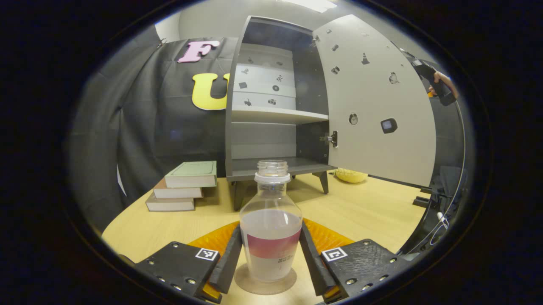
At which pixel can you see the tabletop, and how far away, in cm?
[365, 208], 36.1 cm

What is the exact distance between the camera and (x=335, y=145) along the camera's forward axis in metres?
0.447

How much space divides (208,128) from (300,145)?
20.69 inches

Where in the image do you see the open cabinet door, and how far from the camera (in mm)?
(373, 97), 270 mm

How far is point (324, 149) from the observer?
51.3 cm

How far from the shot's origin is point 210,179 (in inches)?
15.26

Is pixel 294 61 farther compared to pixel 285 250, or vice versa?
pixel 294 61

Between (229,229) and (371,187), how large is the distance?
0.726m

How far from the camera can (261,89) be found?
0.640 m

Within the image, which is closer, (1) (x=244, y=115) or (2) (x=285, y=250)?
(2) (x=285, y=250)

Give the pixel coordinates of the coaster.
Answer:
(265, 286)

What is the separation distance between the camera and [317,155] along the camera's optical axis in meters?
0.557

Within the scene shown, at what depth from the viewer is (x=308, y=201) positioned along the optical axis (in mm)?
462

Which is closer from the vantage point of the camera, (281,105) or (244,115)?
(244,115)

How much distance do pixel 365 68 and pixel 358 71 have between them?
0.033 meters

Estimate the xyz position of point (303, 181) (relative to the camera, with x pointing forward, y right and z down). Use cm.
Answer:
(68.8, 17.4, 16.3)

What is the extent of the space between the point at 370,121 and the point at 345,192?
36.9 centimetres

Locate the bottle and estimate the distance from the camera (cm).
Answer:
(271, 220), 10.0 cm

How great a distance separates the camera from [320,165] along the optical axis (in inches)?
18.96

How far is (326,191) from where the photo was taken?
0.514m

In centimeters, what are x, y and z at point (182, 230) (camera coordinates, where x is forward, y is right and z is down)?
(24.0, -22.7, 22.2)
